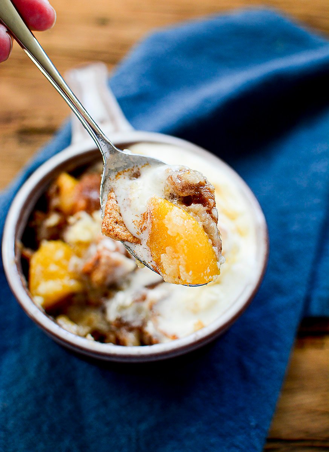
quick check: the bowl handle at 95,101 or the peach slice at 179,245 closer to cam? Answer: The peach slice
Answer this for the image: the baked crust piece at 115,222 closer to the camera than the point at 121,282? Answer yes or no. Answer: Yes
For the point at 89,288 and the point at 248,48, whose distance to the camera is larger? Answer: The point at 248,48
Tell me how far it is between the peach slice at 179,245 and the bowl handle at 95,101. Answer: 14.9 centimeters
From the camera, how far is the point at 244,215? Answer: 31.5 centimeters
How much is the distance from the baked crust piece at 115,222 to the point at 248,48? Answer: 21.3 centimeters
